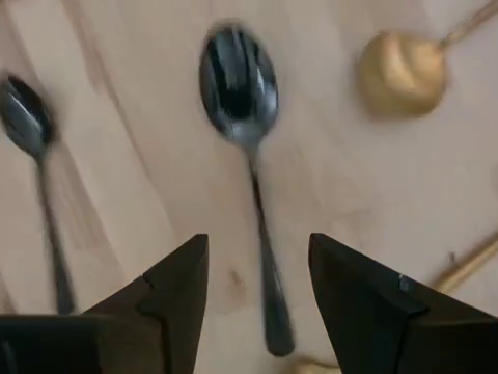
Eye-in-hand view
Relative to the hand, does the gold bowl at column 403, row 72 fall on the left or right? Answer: right
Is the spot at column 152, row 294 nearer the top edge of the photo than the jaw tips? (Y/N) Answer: N
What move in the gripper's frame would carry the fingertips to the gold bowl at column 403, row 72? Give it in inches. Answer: 3.0 in to the right / 2.1 in up / 3.0 in forward
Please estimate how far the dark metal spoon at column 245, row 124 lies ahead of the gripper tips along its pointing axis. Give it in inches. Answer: ~3.9 in
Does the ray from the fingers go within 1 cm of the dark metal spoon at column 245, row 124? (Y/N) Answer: N
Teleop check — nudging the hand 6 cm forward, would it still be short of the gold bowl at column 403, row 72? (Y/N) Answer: Y
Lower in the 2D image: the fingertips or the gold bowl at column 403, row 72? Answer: the fingertips
